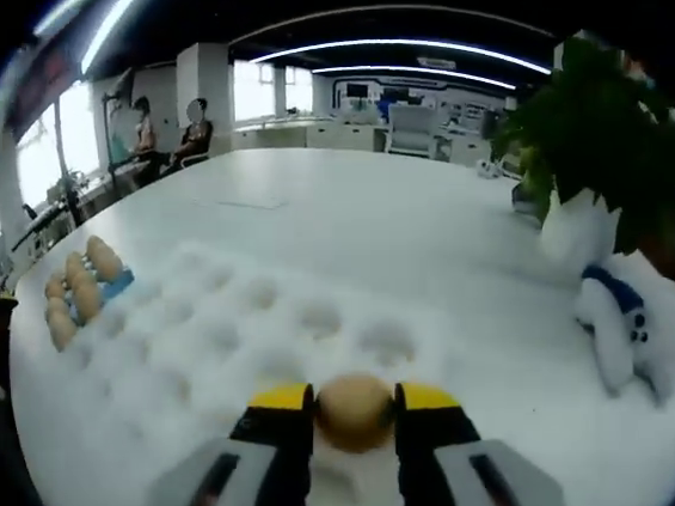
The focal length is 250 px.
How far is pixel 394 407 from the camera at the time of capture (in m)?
0.090

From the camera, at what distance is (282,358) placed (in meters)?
0.140

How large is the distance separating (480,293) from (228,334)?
0.240 meters

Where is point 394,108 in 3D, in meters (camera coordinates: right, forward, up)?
(0.536, 2.130, 1.433)

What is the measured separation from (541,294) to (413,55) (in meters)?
6.755

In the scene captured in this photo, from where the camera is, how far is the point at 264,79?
500.5 centimetres

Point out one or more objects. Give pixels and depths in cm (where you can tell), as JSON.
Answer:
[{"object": "potted plant", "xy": [602, 127]}, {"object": "brown egg", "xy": [354, 412], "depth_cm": 8.7}, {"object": "white plush toy", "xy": [614, 318]}, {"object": "egg tray", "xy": [110, 292]}, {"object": "dimpled white tray", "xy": [232, 330], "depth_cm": 15.9}]

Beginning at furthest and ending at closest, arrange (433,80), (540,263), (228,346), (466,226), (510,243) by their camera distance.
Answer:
(433,80) > (466,226) > (510,243) > (540,263) > (228,346)

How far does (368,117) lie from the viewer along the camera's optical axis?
256.3 centimetres

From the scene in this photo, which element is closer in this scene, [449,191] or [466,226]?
[466,226]

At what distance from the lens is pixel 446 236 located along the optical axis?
338 millimetres

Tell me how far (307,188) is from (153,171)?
2.396 m

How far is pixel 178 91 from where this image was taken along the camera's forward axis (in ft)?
10.404

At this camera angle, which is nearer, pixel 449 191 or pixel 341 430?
pixel 341 430

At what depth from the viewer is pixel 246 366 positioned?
0.134 m

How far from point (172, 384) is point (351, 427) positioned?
11.6cm

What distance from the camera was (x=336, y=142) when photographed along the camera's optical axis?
8.386ft

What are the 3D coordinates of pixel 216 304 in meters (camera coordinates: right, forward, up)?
(-0.097, 0.182, -0.040)
